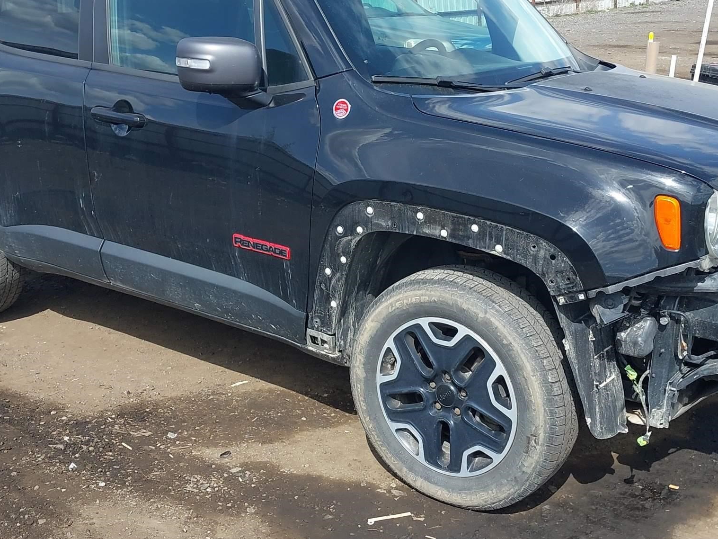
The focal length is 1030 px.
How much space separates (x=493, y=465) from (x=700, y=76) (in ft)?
14.6

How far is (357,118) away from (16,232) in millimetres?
2132

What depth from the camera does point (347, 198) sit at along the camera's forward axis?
373 cm

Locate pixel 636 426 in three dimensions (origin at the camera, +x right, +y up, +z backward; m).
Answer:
(1.20, -0.67, -4.45)

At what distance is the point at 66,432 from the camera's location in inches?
177

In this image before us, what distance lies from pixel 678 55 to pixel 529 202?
1759 cm

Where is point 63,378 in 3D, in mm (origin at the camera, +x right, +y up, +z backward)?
(-1415, -520, -5027)

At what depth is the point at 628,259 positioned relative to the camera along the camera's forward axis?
317 centimetres

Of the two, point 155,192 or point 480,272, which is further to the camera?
point 155,192

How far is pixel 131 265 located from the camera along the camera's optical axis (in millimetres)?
4572

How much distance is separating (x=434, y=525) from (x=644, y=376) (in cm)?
92

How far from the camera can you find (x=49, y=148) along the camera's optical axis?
15.4 ft

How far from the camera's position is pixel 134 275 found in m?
4.59

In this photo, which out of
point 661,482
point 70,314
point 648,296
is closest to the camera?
point 648,296

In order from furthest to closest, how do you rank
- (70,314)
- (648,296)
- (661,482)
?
(70,314) → (661,482) → (648,296)

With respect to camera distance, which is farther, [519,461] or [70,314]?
[70,314]

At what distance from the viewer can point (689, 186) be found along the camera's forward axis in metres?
3.19

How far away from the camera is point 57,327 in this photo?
18.7 ft

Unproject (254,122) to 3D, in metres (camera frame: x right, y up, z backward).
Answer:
(-0.40, 0.57, -3.97)

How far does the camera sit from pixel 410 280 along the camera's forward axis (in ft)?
12.2

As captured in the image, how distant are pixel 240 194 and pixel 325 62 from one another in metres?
0.63

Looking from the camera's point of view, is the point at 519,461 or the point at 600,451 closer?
the point at 519,461

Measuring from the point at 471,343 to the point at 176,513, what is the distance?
126cm
